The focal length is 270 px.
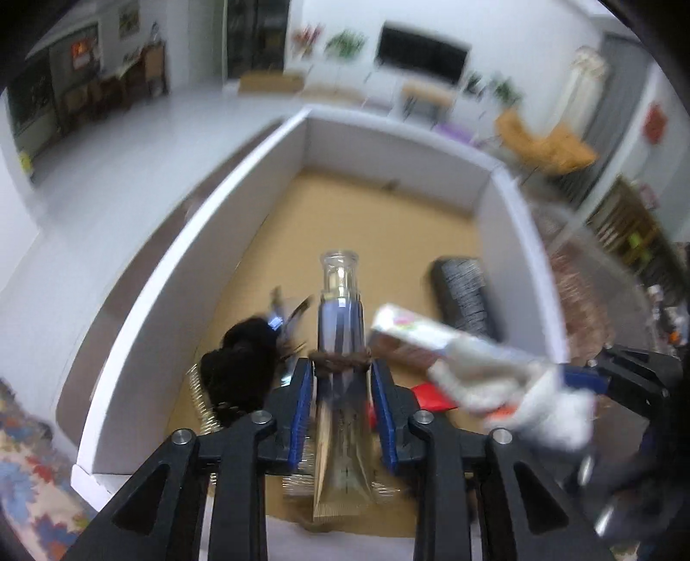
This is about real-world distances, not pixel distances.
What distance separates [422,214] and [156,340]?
366 millimetres

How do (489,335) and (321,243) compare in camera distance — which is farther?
(321,243)

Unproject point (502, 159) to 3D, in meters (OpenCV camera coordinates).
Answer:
(1.411, -1.196, 1.734)

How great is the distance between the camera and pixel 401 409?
0.266 ft

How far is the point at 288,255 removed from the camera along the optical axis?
0.293m

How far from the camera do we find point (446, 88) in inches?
72.40

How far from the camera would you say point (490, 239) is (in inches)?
12.43

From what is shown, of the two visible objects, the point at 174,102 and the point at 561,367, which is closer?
the point at 561,367

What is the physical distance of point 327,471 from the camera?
8.9 cm

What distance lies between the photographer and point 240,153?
0.347 m

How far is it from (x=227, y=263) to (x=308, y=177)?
0.693ft

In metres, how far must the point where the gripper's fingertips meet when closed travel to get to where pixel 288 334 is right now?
0.121

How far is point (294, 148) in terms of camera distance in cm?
31.3

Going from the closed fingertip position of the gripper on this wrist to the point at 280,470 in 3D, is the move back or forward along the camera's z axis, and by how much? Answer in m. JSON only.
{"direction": "back", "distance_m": 0.066}

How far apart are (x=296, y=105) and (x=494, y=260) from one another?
8.011 ft

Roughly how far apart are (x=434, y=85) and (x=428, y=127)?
1.858ft

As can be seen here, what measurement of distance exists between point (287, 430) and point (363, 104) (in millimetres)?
2776

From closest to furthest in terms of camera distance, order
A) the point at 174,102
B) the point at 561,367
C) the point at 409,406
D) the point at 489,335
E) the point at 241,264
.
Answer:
the point at 409,406, the point at 561,367, the point at 489,335, the point at 241,264, the point at 174,102

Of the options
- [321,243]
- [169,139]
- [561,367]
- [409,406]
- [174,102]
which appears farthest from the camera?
[174,102]

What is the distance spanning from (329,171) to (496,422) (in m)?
0.382

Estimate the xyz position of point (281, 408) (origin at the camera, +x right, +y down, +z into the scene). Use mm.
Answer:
(-20, 37, 83)

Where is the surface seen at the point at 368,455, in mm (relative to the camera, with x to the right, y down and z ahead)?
(12, 64, 94)

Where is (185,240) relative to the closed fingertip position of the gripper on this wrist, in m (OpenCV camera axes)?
(-0.112, -0.077, 0.037)

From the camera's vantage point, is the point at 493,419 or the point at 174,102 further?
the point at 174,102

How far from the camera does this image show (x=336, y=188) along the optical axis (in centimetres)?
37.2

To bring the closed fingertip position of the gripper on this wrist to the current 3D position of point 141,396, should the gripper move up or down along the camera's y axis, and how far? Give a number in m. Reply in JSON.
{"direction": "down", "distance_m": 0.033}

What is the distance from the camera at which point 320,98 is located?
1953mm
